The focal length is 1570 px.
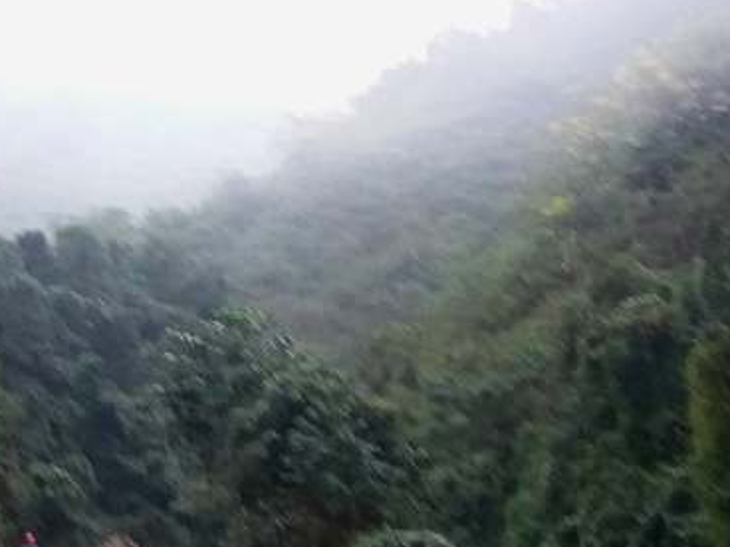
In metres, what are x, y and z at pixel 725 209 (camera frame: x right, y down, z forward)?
(7.11, -1.31, 32.89)

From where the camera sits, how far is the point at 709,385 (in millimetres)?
24271

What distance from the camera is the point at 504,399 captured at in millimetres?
40677

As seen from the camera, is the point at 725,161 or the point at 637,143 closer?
the point at 725,161

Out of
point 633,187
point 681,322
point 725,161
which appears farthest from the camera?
point 633,187

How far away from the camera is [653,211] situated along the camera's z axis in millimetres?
41187

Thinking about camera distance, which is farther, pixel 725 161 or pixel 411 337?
pixel 411 337

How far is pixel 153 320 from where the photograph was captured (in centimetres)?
4577

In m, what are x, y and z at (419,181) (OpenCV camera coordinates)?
(2.32, -4.03, 69.76)

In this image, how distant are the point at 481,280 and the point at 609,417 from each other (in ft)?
55.8

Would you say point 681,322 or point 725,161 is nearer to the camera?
point 681,322

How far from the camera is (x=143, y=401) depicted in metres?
39.5

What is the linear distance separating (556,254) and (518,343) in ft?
13.8

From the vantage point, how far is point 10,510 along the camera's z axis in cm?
3709

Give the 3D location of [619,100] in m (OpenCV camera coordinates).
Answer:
(8.77, -6.08, 56.68)

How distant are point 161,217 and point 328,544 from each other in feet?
172

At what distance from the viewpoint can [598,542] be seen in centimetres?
3164

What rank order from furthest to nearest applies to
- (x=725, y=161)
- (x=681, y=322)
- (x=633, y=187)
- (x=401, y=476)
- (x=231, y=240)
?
(x=231, y=240) → (x=633, y=187) → (x=725, y=161) → (x=681, y=322) → (x=401, y=476)

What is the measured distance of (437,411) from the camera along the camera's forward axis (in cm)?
4127

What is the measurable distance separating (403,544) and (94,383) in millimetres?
28272

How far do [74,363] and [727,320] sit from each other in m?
21.0

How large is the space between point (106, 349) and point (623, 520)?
18.8 metres

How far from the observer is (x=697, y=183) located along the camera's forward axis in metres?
39.1
